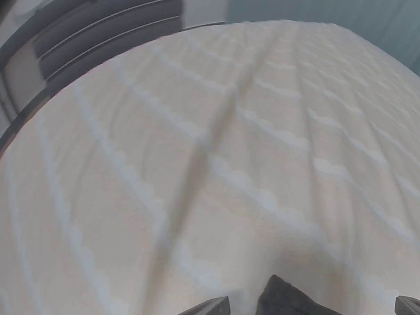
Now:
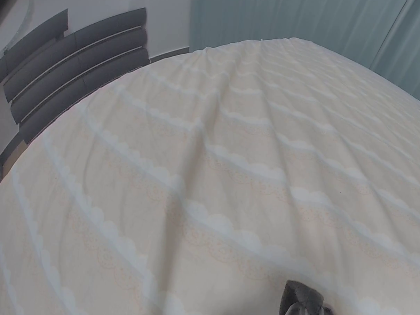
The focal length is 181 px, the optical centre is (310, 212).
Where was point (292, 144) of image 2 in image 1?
[320, 119]
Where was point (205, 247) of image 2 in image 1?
[222, 198]
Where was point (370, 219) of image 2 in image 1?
[386, 201]
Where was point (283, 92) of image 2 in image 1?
[316, 71]
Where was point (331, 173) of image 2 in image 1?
[354, 152]
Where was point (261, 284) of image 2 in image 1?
[271, 242]
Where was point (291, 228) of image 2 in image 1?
[309, 194]
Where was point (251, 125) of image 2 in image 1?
[282, 96]
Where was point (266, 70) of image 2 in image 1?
[301, 49]
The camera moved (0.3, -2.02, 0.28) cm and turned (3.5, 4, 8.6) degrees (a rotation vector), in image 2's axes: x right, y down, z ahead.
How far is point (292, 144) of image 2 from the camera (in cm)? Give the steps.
Match in image 1: (320, 119)
Lens distortion: too large to triangulate
Depth ≈ 23.2 cm
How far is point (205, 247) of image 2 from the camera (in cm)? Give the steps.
Match in image 1: (222, 198)
Lens distortion: too large to triangulate
Depth ≈ 13.7 cm
